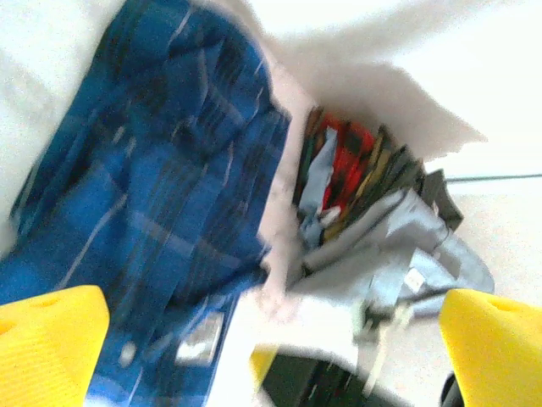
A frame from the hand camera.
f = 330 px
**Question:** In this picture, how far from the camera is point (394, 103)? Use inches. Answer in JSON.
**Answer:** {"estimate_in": 22.3}

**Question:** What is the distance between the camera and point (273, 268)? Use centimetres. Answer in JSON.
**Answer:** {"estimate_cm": 50.4}

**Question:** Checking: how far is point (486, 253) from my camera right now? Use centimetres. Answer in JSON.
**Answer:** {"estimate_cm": 72.0}

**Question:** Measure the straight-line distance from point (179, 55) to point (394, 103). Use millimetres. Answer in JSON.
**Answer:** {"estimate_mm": 383}

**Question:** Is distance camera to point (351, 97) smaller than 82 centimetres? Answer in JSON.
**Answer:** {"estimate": true}

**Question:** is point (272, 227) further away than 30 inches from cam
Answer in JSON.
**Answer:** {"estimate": false}

